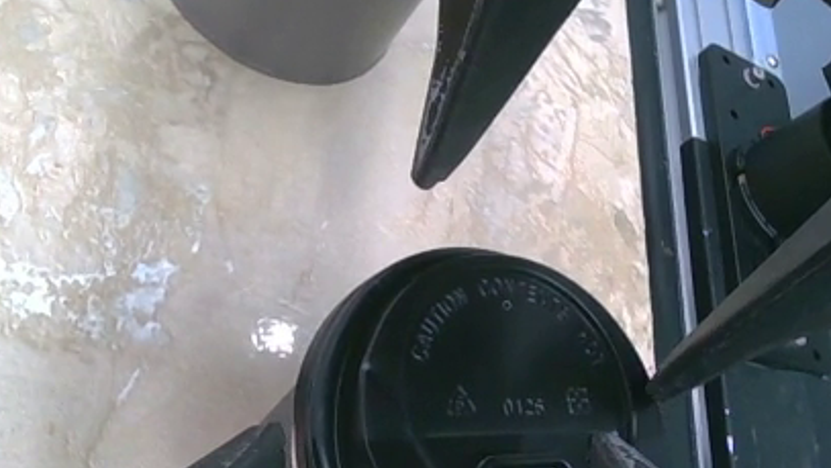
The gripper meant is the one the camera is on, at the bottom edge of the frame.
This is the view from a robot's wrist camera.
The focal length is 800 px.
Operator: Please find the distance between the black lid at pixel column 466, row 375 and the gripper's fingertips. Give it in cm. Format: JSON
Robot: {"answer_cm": 2.3}
